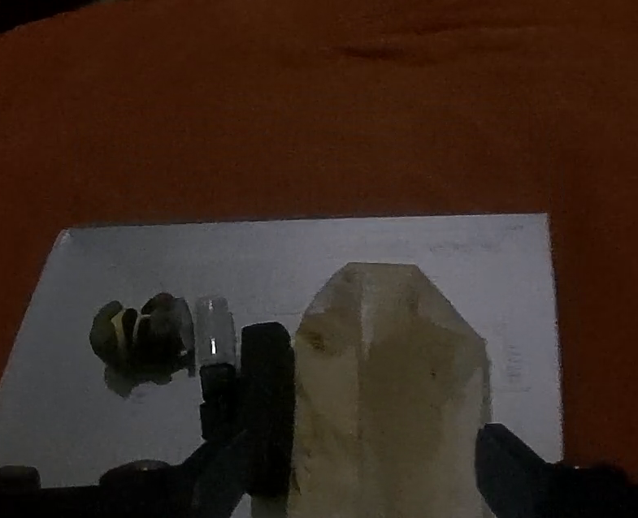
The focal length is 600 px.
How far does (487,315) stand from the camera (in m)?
0.311

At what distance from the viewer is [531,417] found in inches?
10.74

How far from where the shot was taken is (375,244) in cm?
35.1

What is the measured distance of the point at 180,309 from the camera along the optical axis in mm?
334

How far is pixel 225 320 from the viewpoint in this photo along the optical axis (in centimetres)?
32.9
